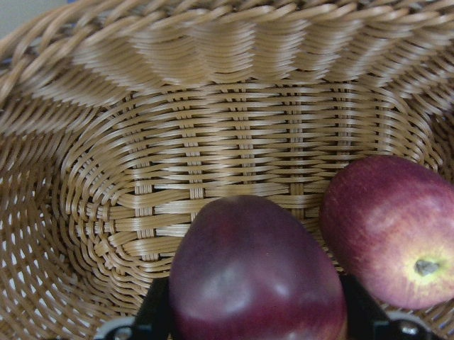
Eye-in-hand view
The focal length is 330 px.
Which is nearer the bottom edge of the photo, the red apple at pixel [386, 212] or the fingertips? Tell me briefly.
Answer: The fingertips are nearer the bottom of the photo than the red apple at pixel [386, 212].
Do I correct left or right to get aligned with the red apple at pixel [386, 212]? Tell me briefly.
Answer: It's right for the red apple at pixel [386, 212].
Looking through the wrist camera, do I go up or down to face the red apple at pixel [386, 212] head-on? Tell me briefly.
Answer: Move up in the image.
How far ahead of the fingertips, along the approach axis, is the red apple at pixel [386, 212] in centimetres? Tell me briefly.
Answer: I'd say 0.6 cm.
